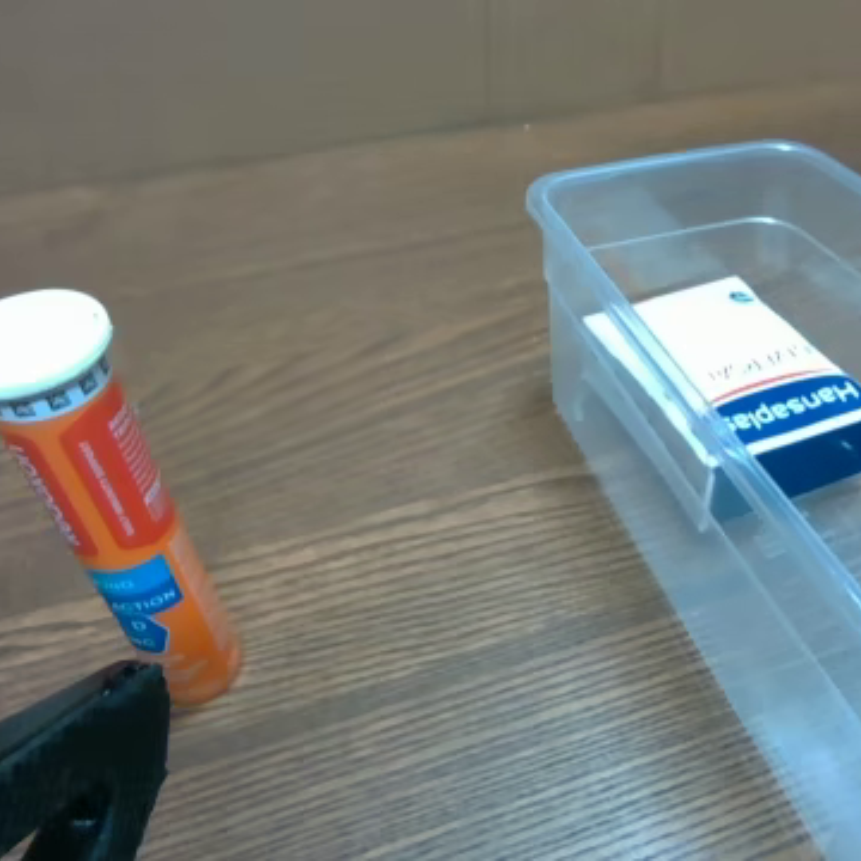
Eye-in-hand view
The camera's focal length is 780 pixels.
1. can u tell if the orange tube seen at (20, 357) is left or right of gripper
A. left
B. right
A
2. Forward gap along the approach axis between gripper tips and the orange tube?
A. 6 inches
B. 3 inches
B
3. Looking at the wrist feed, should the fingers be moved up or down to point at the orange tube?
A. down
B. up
B
